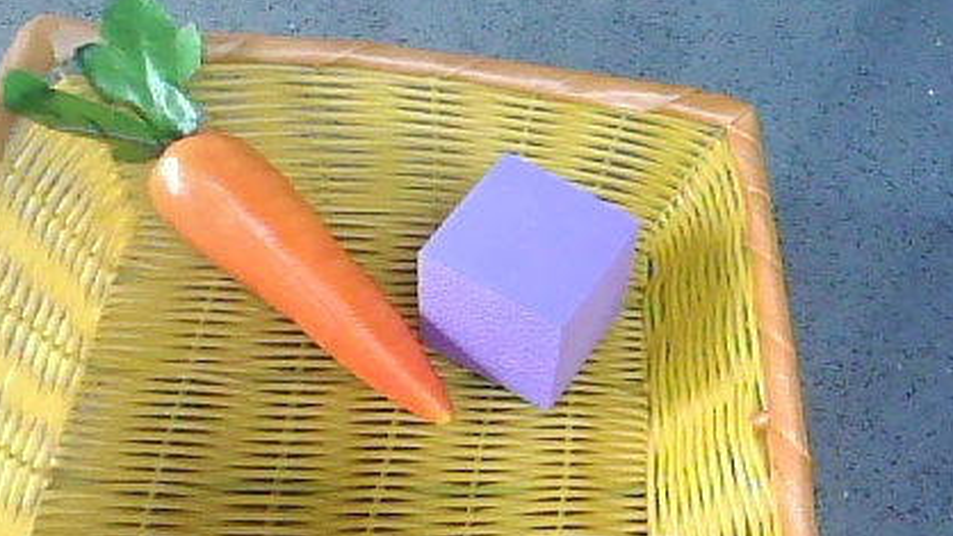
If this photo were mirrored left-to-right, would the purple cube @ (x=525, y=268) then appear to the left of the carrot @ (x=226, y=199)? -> yes
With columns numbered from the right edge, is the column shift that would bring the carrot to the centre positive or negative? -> negative
